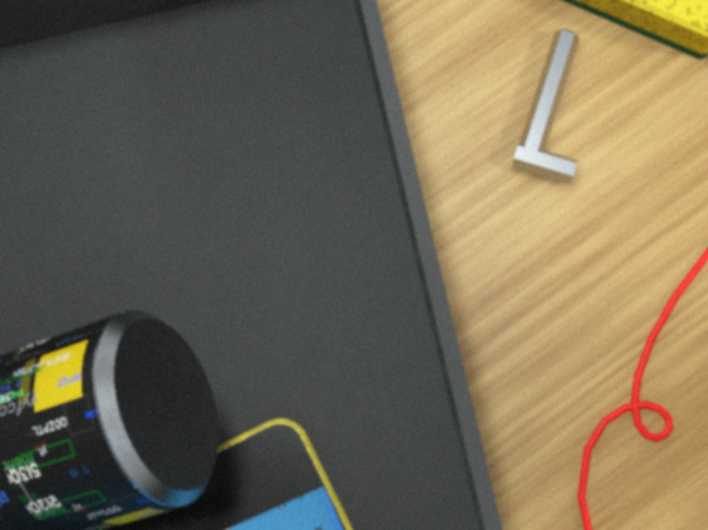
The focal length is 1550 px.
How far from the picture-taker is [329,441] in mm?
576

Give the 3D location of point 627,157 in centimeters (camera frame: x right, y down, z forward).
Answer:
(10.4, -4.1, 59.1)

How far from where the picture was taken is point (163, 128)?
599 millimetres

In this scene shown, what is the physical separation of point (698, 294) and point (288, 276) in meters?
0.154

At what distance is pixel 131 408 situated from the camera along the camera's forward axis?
0.484 m

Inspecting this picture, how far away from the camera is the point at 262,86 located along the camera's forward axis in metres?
0.600

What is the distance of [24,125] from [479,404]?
0.677ft

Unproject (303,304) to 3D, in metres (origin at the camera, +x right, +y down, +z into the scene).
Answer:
(-0.019, 0.015, 0.585)

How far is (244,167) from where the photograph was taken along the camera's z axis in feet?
1.952

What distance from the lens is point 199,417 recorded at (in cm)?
51.7

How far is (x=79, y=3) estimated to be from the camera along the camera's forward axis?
1.906 ft

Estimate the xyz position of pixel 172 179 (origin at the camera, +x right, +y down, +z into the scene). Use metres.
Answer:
(-0.070, -0.033, 0.596)

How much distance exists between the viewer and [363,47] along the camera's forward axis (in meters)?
0.601

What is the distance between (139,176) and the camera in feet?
1.957
